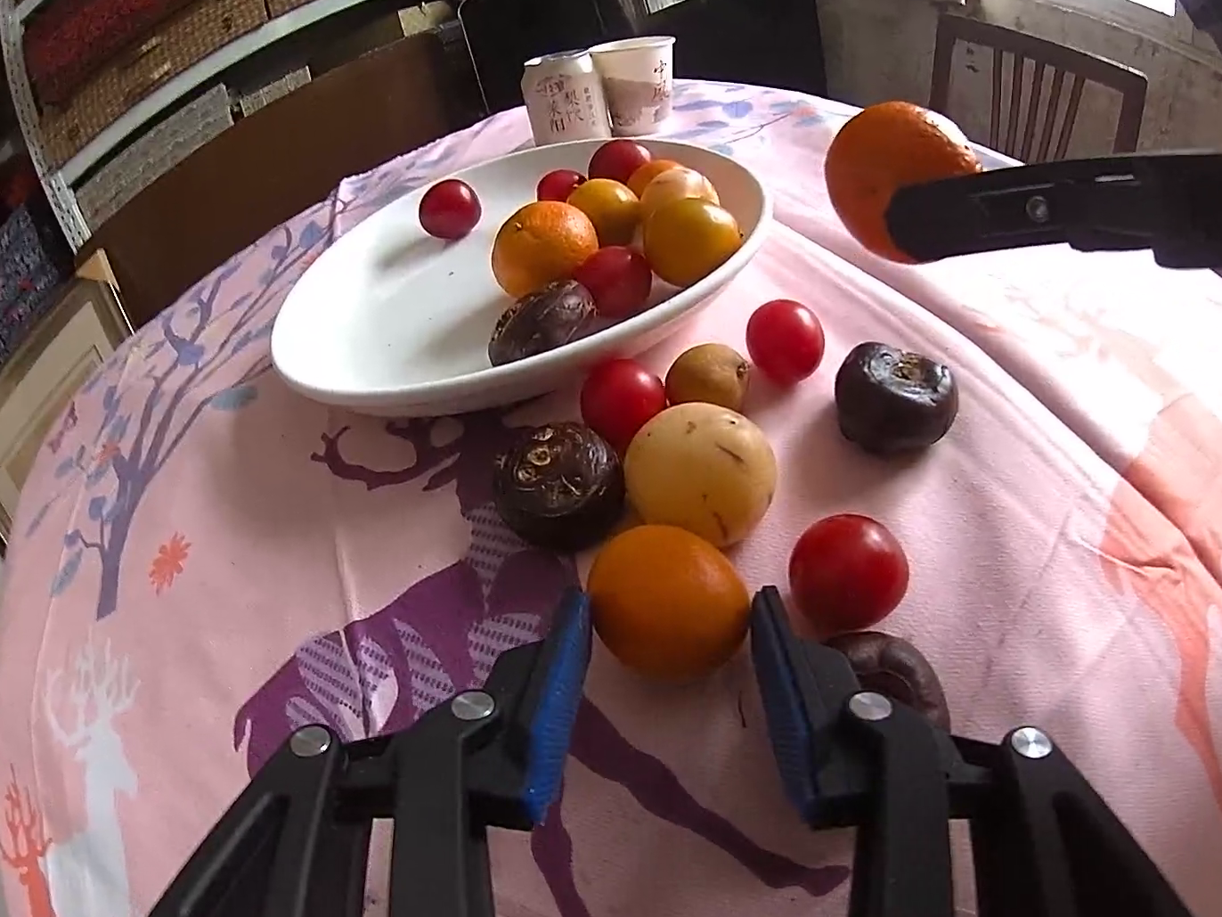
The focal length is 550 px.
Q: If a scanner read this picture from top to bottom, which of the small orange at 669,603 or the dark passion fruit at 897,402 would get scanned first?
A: the dark passion fruit
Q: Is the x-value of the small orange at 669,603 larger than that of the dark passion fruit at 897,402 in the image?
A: no
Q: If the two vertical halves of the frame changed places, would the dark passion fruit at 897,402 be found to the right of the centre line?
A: no
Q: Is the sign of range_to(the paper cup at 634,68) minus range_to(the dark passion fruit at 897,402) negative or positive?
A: positive
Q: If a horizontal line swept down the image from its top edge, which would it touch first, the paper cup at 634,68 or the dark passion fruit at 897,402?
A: the paper cup
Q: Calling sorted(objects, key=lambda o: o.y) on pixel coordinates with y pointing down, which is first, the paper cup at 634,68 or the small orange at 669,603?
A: the paper cup
